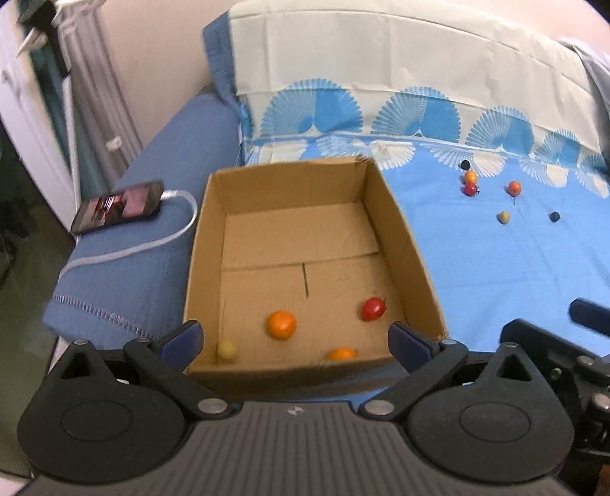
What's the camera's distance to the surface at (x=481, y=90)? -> Close to 573 millimetres.
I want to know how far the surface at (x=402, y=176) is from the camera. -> It's roughly 620 millimetres from the lens.
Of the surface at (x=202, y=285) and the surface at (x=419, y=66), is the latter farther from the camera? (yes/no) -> yes
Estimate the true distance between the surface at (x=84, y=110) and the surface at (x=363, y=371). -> roughly 903 millimetres
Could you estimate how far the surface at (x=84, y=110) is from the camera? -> About 554 millimetres from the camera.
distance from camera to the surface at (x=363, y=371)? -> I'd say 279 millimetres.
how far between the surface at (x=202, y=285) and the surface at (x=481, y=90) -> My estimate is 844 millimetres.
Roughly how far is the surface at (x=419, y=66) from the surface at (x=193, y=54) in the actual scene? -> approx 689 millimetres
